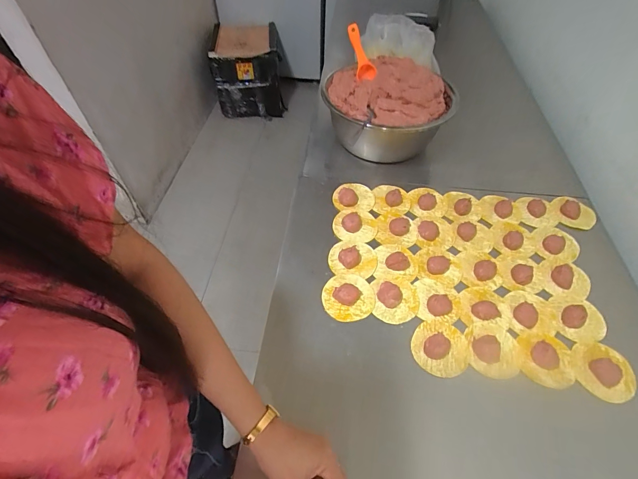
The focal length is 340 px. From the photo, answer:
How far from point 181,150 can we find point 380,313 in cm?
193.5

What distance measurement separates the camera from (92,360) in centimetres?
17.8

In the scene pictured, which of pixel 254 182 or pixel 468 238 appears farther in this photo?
pixel 254 182

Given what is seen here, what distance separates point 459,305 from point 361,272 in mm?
165

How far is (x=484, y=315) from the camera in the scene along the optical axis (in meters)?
0.53

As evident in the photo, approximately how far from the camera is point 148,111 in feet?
6.45

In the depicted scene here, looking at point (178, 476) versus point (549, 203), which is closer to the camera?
point (178, 476)

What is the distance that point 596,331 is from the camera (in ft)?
1.69

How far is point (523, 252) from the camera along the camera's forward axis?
60.6 centimetres

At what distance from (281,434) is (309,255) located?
0.991 feet

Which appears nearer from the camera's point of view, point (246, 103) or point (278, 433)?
point (278, 433)

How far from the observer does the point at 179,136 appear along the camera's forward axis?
6.856 feet

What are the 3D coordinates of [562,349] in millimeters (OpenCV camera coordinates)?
(360, 163, 502)

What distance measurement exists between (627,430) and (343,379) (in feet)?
1.22

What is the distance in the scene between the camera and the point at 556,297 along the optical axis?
55.0cm

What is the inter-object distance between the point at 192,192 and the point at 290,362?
1.94 metres

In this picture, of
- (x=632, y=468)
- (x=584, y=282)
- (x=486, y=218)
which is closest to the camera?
(x=632, y=468)

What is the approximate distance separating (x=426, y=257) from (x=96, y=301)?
1.698ft

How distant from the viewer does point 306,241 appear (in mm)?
629

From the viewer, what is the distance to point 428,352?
493 mm

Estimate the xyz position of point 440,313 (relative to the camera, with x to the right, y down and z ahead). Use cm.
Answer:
(19.2, 11.6, 53.5)

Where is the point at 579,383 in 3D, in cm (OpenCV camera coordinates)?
(36.3, 20.1, 47.2)

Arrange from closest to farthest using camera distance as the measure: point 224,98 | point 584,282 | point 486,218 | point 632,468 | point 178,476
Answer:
1. point 178,476
2. point 632,468
3. point 584,282
4. point 486,218
5. point 224,98
